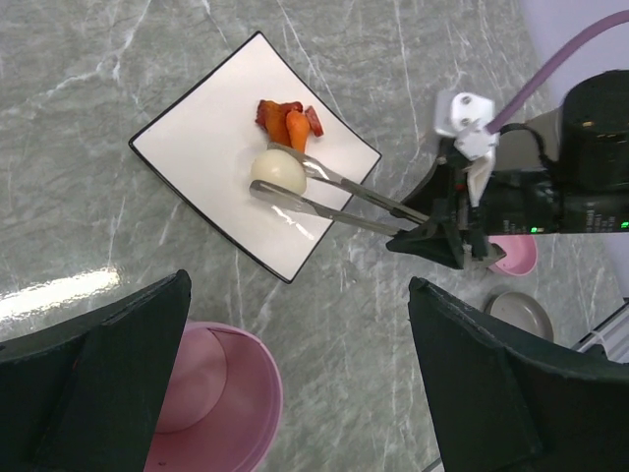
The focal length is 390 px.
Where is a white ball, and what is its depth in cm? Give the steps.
Pixel: (276, 167)
Endpoints: (254, 161), (305, 177)
Apparent span = √((305 − 254)² + (177 − 161)²) = 53 px
Real span ≈ 5.5 cm
Distance from the camera = focal length × real span / apparent span = 390 × 5.5 / 53 = 40.5 cm
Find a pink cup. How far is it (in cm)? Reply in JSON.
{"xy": [221, 408], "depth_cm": 35.6}
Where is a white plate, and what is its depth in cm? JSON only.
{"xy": [201, 145], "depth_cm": 40.8}
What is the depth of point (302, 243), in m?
0.437
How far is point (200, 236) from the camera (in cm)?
40.5
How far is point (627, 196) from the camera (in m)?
0.271
